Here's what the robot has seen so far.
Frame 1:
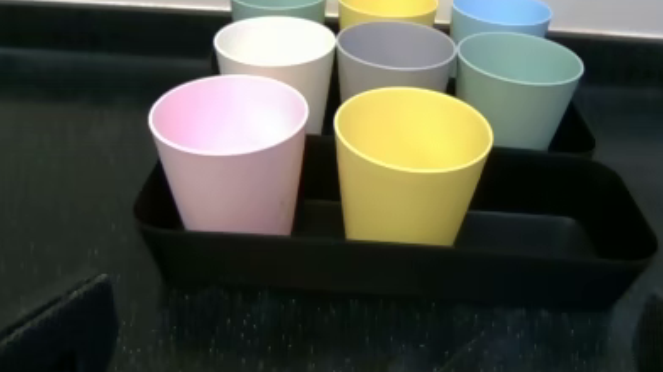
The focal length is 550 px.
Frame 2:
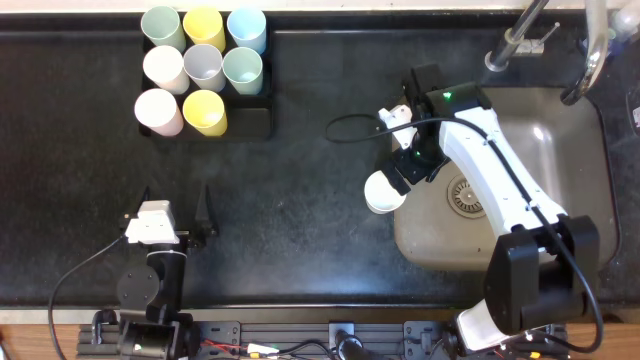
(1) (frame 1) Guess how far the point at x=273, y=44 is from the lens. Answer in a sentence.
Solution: It's roughly 36.9 centimeters from the lens.
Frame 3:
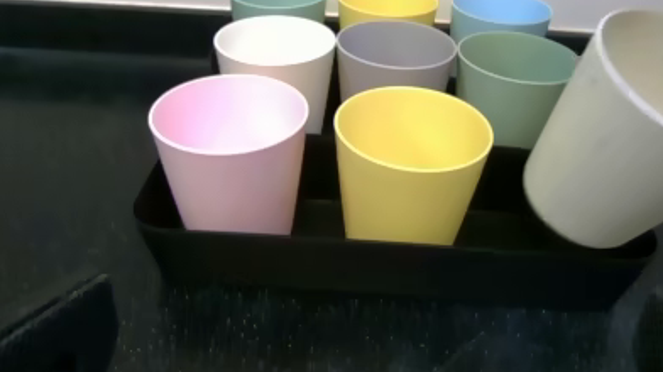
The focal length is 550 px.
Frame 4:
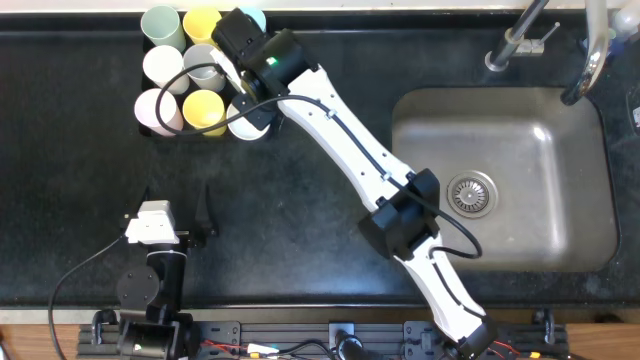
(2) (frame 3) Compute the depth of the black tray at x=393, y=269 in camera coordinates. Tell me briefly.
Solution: Somewhere near 27.1 centimeters.
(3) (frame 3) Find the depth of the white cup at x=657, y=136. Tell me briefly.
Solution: Looks like 18.3 centimeters.
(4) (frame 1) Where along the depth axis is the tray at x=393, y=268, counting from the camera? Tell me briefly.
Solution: About 27.0 centimeters from the camera.
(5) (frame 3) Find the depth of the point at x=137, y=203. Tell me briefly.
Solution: About 27.6 centimeters from the camera.
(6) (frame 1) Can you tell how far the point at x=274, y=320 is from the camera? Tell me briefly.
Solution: Depth: 28.1 centimeters.
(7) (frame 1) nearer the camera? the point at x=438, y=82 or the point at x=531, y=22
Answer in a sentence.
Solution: The point at x=438, y=82 sits closer.
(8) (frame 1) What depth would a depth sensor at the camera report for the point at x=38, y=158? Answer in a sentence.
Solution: The point at x=38, y=158 sits about 38.8 centimeters away.
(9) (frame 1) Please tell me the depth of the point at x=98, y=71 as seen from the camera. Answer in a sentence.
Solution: That's 49.2 centimeters.
